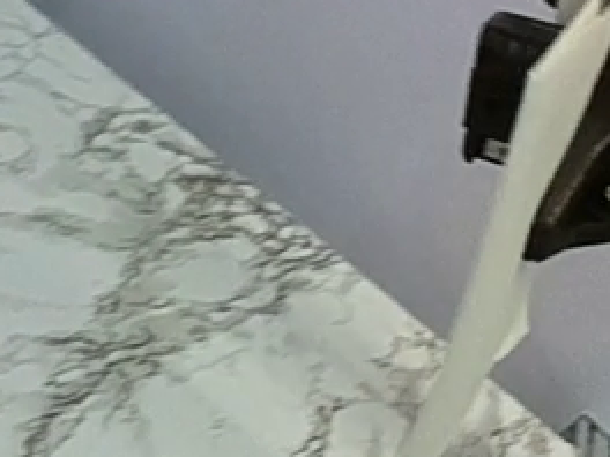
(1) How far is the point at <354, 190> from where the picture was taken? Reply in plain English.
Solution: The point at <354, 190> is at a depth of 71.2 centimeters.
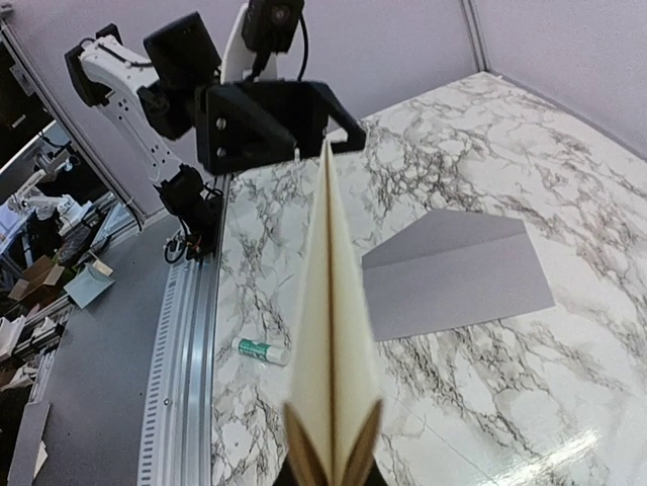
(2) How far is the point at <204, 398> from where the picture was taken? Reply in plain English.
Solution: The point at <204, 398> is at a depth of 40.8 centimeters.
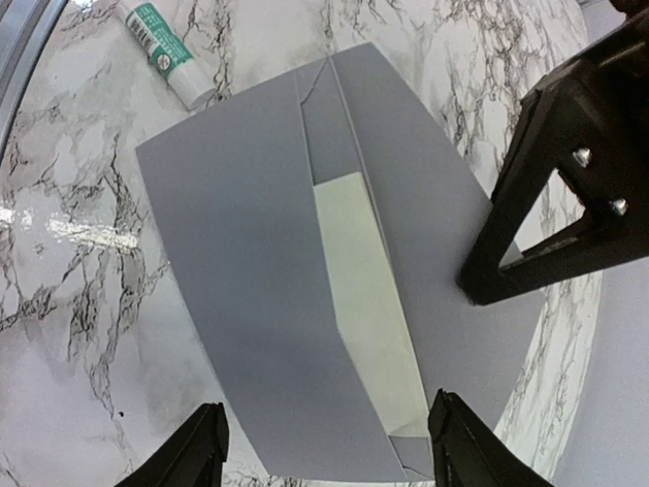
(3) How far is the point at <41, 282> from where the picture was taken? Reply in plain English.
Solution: The point at <41, 282> is at a depth of 14.7 centimeters.
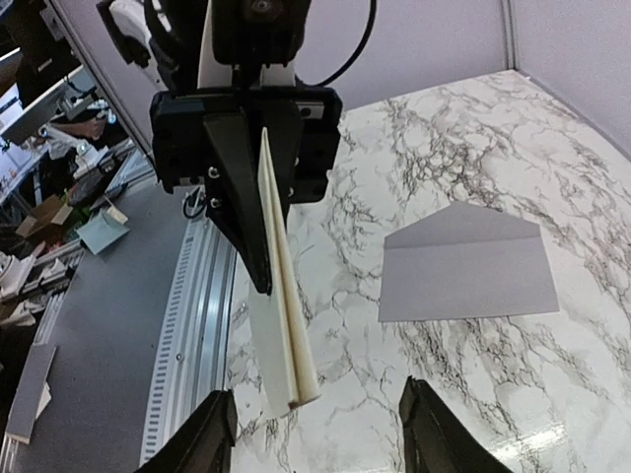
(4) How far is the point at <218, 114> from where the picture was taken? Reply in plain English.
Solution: The point at <218, 114> is at a depth of 14.6 centimeters.
